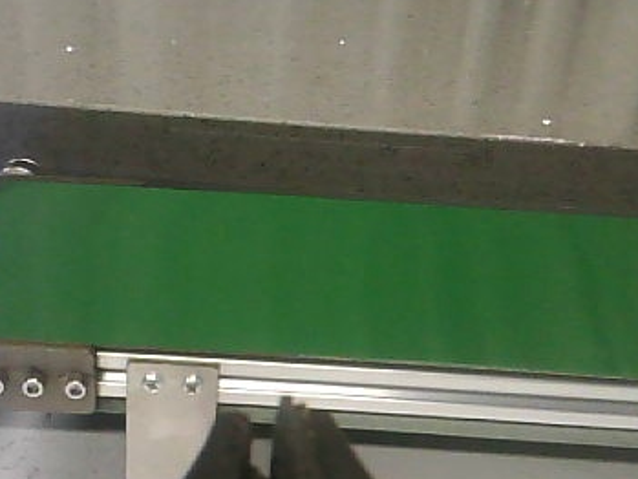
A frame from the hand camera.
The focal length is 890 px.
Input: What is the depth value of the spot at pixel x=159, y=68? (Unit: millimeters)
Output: It's roughly 572mm from the lens.
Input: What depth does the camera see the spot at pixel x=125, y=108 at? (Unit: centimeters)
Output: I'd say 49.2cm.
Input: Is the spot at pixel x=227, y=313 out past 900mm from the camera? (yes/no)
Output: No
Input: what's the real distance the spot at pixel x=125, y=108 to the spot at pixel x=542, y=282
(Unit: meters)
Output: Somewhere around 0.242m.
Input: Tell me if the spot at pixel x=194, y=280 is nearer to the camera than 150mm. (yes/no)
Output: No
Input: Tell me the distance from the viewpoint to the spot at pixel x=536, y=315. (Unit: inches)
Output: Looks like 14.8in.
